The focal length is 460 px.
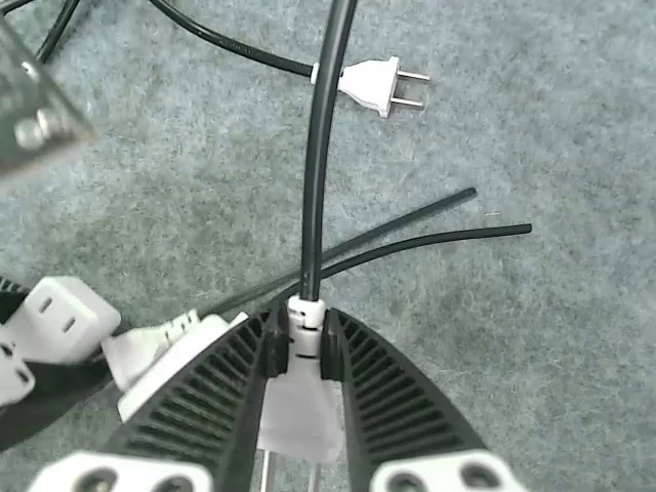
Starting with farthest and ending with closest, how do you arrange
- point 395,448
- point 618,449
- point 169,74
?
1. point 169,74
2. point 618,449
3. point 395,448

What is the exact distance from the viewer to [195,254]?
0.209m

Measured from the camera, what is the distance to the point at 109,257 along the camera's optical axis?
0.211m

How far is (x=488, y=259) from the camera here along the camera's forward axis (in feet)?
0.676

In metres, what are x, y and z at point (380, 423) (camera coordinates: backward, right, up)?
(-0.090, 0.011, -0.035)

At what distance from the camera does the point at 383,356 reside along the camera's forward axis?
111 millimetres

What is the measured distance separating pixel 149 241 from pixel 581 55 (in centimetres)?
21.8

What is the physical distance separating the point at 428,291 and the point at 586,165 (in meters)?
0.092

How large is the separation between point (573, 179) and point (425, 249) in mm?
74

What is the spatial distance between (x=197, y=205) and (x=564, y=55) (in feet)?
0.607

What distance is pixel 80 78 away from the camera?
22.5 cm

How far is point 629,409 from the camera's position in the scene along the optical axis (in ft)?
0.638

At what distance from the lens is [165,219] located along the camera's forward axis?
212 mm

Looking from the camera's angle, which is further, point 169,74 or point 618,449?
point 169,74

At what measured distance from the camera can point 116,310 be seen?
0.206 meters

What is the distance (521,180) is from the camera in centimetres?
21.1

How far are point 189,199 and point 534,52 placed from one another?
0.575ft

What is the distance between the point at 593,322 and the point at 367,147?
0.409ft

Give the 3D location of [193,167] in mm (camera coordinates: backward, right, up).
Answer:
(-216, -60, 34)

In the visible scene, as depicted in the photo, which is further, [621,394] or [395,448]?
[621,394]

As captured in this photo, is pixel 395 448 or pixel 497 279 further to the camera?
pixel 497 279

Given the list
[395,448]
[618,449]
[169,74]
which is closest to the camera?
[395,448]

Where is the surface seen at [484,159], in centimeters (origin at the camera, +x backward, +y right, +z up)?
(-21.3, 7.3, 3.8)
